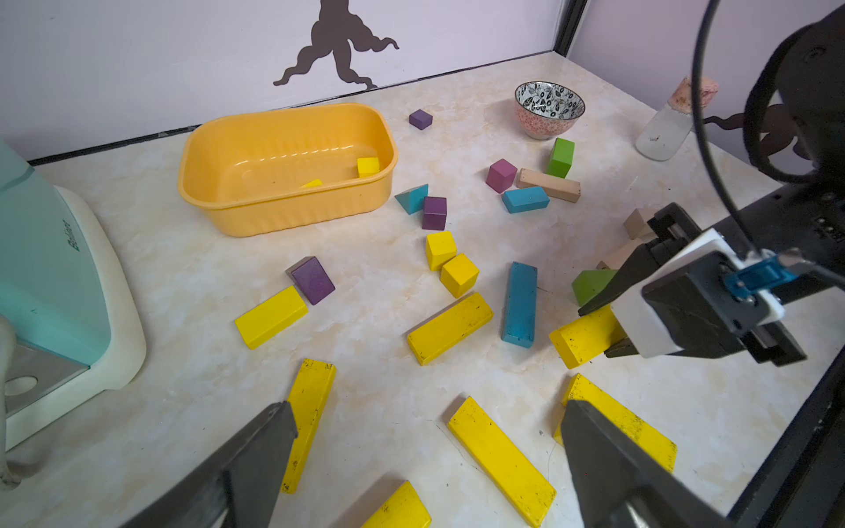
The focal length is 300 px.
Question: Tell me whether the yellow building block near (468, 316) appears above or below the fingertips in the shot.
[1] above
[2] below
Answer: 1

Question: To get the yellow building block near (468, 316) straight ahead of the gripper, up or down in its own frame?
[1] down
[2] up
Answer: 1

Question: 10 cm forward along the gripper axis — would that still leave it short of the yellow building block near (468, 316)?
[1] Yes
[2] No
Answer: 1

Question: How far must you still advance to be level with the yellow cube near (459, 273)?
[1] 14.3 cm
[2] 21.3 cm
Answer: 2

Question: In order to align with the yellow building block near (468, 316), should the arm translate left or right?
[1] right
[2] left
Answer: 1

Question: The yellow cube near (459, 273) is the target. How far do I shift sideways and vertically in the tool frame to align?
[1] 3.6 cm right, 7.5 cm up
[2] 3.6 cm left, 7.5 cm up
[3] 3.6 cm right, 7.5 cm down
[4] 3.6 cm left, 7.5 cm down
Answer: 3

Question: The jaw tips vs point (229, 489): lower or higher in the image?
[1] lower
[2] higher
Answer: 2

